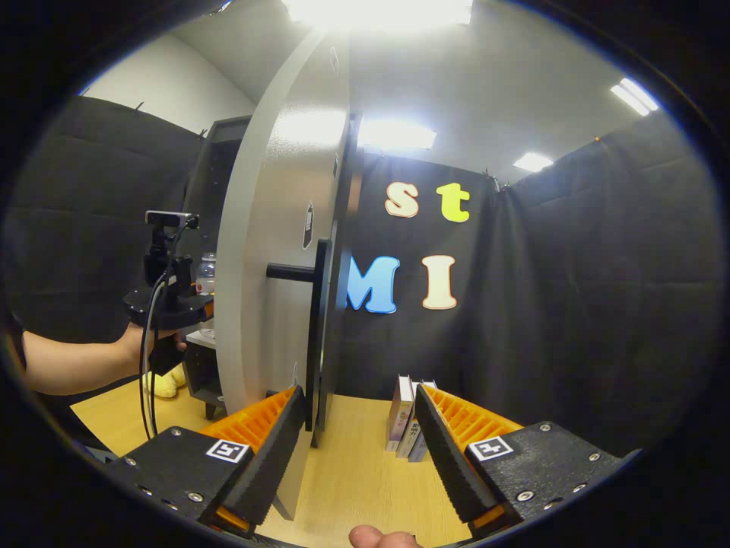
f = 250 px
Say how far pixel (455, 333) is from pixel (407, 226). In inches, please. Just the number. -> 23.9
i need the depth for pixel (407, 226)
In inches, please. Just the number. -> 44.7
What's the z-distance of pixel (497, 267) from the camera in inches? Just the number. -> 40.9
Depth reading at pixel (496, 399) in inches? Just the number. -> 31.2
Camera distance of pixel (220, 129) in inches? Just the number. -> 16.7
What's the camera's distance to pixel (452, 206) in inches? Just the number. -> 47.2
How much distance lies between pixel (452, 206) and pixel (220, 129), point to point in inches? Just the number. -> 44.4
